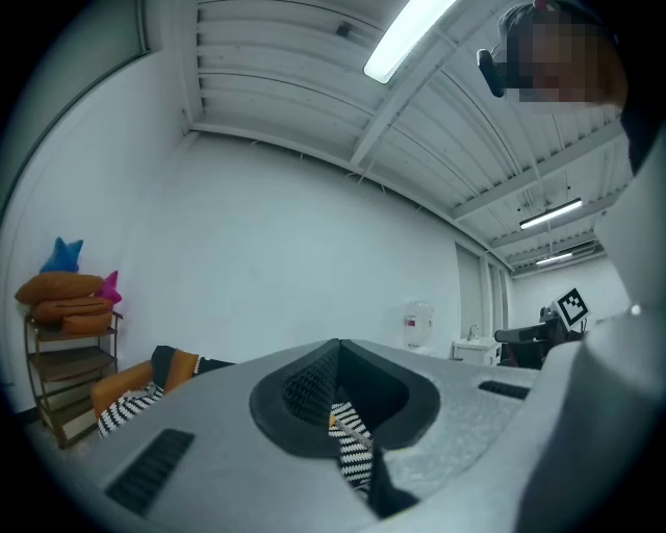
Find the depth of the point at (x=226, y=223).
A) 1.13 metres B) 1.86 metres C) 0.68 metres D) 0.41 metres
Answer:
A
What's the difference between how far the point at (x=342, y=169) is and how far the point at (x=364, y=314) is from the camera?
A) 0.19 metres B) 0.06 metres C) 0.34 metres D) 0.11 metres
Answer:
C
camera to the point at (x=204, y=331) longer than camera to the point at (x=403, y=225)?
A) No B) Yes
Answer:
A
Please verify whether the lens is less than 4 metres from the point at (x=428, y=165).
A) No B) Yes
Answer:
B
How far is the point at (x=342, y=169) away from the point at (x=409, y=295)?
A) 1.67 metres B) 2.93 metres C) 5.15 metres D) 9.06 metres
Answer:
A
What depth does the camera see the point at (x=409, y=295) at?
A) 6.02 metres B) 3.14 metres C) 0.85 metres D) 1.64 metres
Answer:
D
